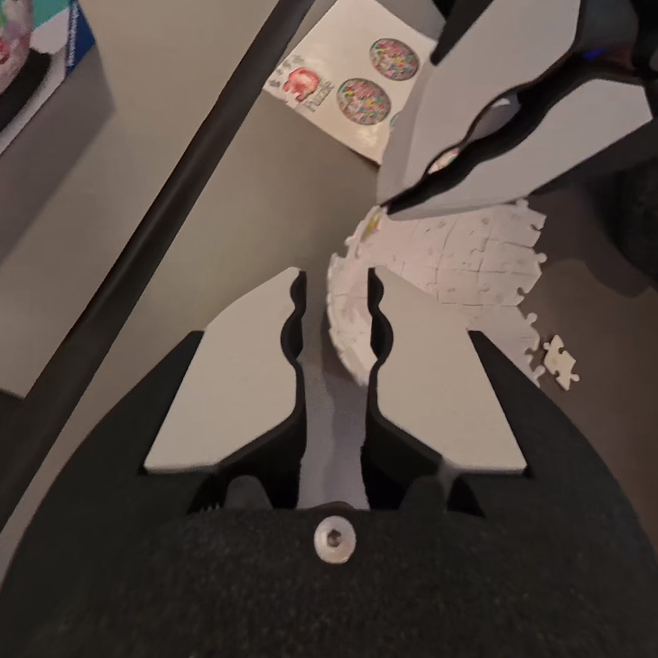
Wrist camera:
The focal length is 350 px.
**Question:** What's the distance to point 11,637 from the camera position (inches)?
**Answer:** 2 in

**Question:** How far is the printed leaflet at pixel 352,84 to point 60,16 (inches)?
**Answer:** 8 in

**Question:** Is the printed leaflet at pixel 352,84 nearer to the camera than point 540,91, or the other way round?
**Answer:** point 540,91

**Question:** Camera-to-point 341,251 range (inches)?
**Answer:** 10 in

